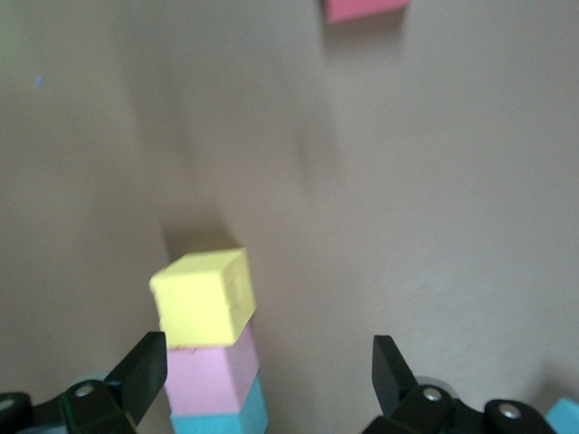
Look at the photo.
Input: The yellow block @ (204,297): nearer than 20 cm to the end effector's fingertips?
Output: yes
